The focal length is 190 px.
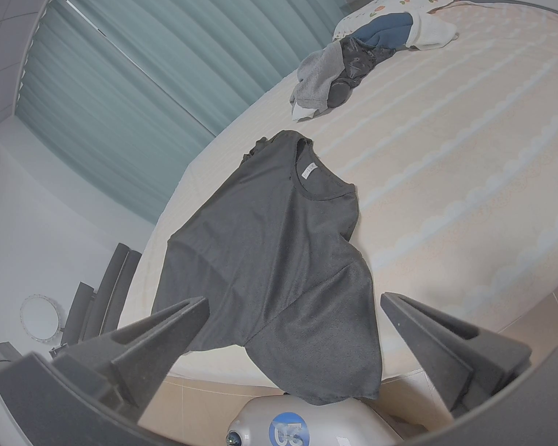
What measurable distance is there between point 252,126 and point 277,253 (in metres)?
0.70

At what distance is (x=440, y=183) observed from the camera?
0.521 ft

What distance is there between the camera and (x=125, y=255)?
6.384 feet

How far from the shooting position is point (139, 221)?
2.32 metres

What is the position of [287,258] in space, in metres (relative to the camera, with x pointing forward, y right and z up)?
(0.252, 0.012, -0.048)

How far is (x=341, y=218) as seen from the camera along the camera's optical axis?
222 mm

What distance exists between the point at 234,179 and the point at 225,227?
16.2 cm

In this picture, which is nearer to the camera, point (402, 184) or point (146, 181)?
point (402, 184)

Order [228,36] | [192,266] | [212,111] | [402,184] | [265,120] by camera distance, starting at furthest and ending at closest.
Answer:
1. [212,111]
2. [228,36]
3. [265,120]
4. [192,266]
5. [402,184]

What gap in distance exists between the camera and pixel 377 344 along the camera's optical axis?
0.14m

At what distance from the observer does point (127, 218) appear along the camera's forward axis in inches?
86.03

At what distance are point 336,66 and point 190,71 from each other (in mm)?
1434

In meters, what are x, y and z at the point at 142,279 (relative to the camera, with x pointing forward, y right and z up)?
(0.737, -0.613, -0.265)

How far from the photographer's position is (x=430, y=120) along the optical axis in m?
0.20

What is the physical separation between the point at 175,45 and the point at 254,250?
1.73m

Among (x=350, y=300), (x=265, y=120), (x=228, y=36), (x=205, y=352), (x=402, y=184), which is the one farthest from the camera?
(x=228, y=36)

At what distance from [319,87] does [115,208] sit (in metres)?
2.87

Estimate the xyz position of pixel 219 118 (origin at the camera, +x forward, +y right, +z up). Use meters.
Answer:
(1.469, -0.538, 0.899)

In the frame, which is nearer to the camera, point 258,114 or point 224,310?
point 224,310

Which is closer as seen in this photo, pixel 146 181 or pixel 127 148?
pixel 127 148

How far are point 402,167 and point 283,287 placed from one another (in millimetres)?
213

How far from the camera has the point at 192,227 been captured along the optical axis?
0.55m

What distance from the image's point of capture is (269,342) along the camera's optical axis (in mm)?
204
